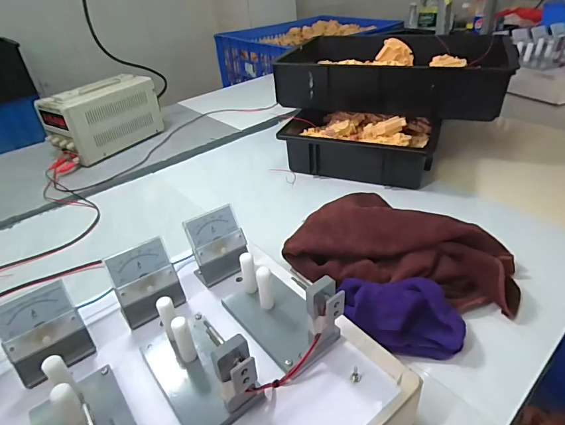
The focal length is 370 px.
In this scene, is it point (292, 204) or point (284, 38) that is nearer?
point (292, 204)

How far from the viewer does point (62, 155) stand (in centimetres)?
86.2

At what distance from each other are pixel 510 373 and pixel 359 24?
6.492ft

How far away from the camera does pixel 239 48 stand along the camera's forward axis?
1735mm

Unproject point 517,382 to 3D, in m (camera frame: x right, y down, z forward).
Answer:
(0.252, 0.182, 0.399)

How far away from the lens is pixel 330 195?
2.383ft

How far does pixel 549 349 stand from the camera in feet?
1.40

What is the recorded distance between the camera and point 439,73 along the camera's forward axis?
69.4 centimetres

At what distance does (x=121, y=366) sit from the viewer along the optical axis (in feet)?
1.19

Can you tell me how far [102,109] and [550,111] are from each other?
1174 millimetres

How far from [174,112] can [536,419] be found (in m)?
1.14

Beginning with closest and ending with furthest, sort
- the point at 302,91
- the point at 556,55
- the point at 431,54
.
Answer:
the point at 302,91 → the point at 431,54 → the point at 556,55

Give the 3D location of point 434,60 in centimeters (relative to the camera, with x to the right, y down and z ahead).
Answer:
(36.9, -36.9, 90.7)

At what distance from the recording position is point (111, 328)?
0.40 m

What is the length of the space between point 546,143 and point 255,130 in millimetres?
692

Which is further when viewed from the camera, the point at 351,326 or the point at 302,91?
the point at 302,91

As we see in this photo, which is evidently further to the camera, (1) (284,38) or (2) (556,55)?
(1) (284,38)

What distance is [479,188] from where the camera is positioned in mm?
721

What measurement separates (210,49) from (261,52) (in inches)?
31.34

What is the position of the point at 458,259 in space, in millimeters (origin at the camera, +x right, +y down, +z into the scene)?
(237, 63, 501)

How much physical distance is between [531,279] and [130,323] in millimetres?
522

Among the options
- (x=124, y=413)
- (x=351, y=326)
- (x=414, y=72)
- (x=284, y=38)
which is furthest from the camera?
(x=284, y=38)

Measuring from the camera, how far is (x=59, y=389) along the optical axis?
281 mm
